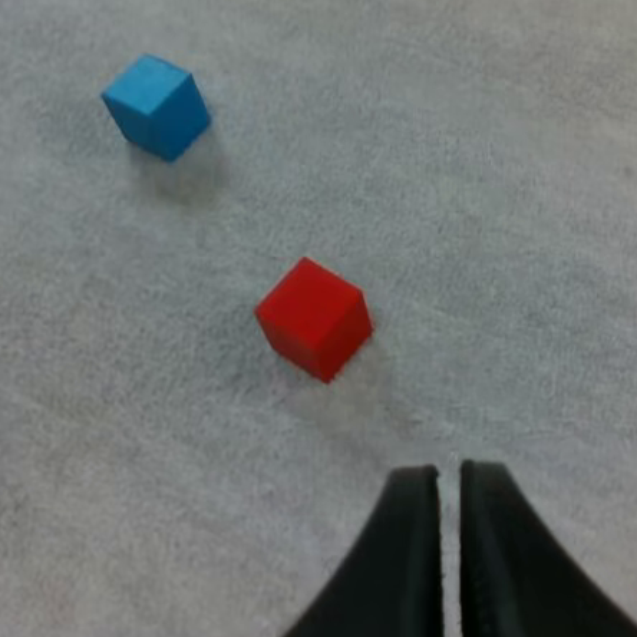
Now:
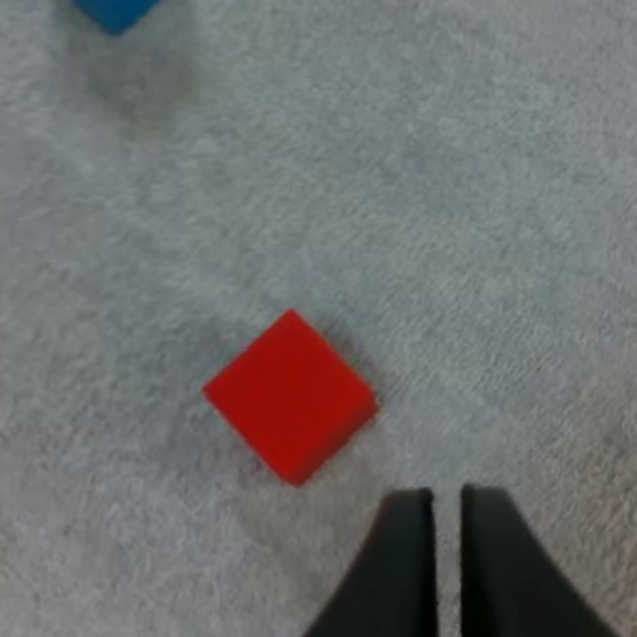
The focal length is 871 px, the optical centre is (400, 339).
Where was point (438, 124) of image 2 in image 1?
[384, 169]
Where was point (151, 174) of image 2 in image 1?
[205, 229]
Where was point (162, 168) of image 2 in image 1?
[212, 225]
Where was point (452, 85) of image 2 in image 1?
[389, 148]
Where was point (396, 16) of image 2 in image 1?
[348, 120]
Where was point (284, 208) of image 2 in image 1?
[293, 231]
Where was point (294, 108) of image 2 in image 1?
[291, 178]
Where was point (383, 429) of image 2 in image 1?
[378, 341]
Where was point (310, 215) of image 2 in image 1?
[310, 232]
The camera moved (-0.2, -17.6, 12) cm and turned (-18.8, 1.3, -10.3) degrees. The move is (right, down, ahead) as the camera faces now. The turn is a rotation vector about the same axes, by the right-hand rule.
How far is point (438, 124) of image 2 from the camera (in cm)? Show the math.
Match in image 1: (384, 169)
Lens distortion: small
Without the rotation = (384, 169) rotated by (18.8, -1.3, 10.3) degrees = (424, -161)
Disparity in y = -161 - 124 = -285 px
Pixels from centre = -161 - 339 = -500 px
Depth = (focal length * move down - pixels from centre * move ahead) / disparity = (871 * (-17.6) - (-500) * 12) / (-285) = (-15329.6 - (-6000)) / (-285) = -9329.6 / (-285) = 32.7 cm
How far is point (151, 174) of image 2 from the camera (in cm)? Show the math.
Match in image 1: (205, 229)
Lens distortion: small
Without the rotation = (205, 229) rotated by (18.8, -1.3, 10.3) degrees = (214, -127)
Disparity in y = -127 - 174 = -301 px
Pixels from centre = -127 - 339 = -466 px
Depth = (focal length * move down - pixels from centre * move ahead) / disparity = (871 * (-17.6) - (-466) * 12) / (-301) = (-15329.6 - (-5592)) / (-301) = -9737.6 / (-301) = 32.4 cm
